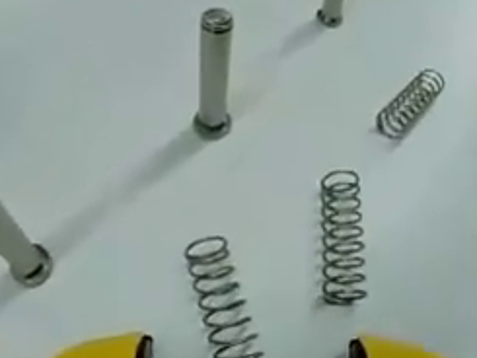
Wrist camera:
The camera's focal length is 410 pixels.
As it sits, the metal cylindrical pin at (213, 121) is 58 mm tall.
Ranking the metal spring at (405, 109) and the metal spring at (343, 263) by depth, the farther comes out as the metal spring at (405, 109).
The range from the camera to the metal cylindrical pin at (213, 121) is 174 mm.
